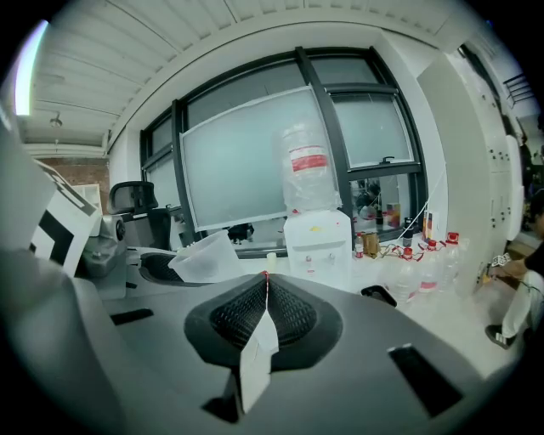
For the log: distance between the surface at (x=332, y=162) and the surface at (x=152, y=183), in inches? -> 53.8
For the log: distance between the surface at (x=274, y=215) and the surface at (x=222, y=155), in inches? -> 32.0
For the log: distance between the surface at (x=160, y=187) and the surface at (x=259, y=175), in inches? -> 58.7
